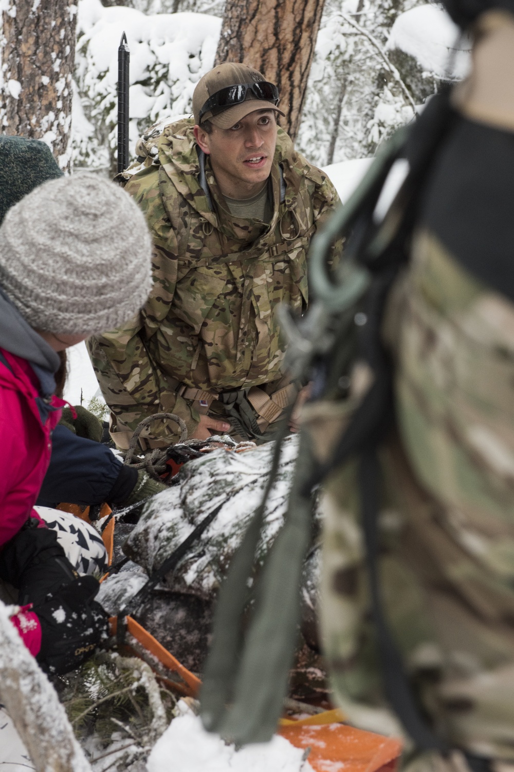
Is the tan baseball cap @ (223, 82) more than 0.26 m in width?
=> nope
Give the depth of the tan baseball cap @ (223, 82) relative to the camera. (in m)
=> 2.86 m
Checking: how far is the green webbing strap @ (279, 584) from my camera right now in m?
=> 1.32 m
